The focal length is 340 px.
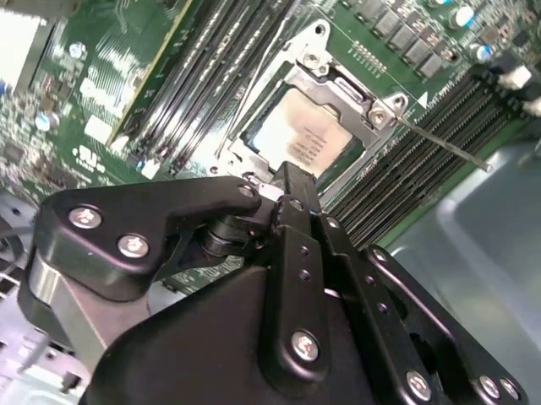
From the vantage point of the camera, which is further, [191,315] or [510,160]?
[510,160]

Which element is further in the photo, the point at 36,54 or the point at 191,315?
the point at 36,54

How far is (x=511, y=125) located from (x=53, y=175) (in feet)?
0.893

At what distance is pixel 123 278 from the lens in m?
0.067

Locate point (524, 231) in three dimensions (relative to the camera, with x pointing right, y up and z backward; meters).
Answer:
(0.118, -0.015, -0.153)

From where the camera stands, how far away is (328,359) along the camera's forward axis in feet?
0.213

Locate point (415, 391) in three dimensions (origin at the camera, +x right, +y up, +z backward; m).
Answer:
(0.029, -0.038, -0.065)

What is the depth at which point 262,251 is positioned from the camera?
0.109 meters

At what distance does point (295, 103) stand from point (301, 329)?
133 mm

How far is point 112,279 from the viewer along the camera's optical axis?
0.220 ft

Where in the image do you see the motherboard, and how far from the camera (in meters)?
(111, 93), 0.185 meters

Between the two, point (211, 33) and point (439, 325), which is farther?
point (211, 33)

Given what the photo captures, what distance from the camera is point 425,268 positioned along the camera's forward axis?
18.7cm

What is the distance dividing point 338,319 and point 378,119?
12.7 cm

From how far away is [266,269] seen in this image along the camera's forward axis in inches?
3.63

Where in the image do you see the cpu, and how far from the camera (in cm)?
(307, 135), 18.3 cm

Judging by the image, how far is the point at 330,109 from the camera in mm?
177

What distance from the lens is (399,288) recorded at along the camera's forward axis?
111 mm

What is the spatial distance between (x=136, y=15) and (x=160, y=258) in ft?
0.483
